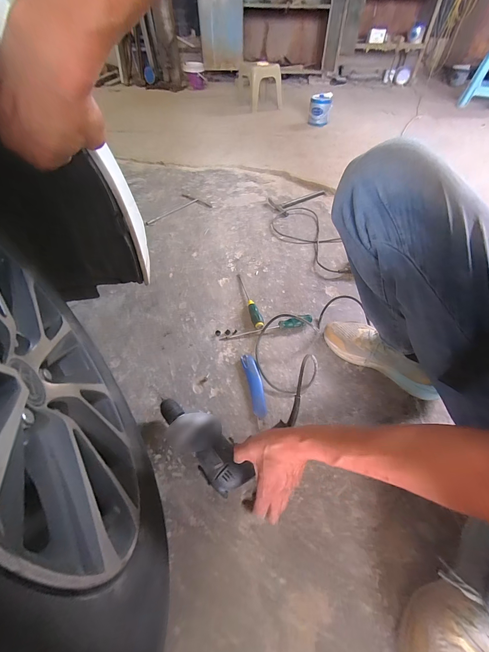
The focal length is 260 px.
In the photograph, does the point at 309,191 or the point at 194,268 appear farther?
the point at 309,191

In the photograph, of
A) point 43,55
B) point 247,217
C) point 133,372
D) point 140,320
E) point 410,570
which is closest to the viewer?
point 43,55

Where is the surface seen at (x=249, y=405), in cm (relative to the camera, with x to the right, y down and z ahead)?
(1.2, 17.8, 60.9)

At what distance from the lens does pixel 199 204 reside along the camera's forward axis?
1.21 metres

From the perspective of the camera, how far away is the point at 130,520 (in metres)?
0.33

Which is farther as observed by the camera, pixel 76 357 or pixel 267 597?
pixel 76 357

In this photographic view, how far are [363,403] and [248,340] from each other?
321mm

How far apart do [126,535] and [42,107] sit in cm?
43.6

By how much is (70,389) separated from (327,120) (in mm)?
2405

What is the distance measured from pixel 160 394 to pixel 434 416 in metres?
0.63

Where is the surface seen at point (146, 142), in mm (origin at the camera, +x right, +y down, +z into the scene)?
(-658, -1247, 1614)

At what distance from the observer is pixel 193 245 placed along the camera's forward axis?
1.00m

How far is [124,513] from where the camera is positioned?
330mm

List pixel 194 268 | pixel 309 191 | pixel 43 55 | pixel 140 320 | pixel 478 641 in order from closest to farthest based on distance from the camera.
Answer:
pixel 43 55 < pixel 478 641 < pixel 140 320 < pixel 194 268 < pixel 309 191

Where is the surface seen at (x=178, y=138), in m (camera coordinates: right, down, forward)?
(-0.465, -1.333, 1.688)

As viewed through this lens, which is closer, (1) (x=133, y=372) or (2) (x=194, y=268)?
(1) (x=133, y=372)

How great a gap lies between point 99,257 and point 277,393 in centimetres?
49.9

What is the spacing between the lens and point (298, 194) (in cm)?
128.1

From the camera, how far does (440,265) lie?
12.72 inches

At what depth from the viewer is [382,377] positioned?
25.70 inches

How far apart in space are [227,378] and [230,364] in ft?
0.13

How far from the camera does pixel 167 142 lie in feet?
5.37

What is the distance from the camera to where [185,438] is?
0.57m
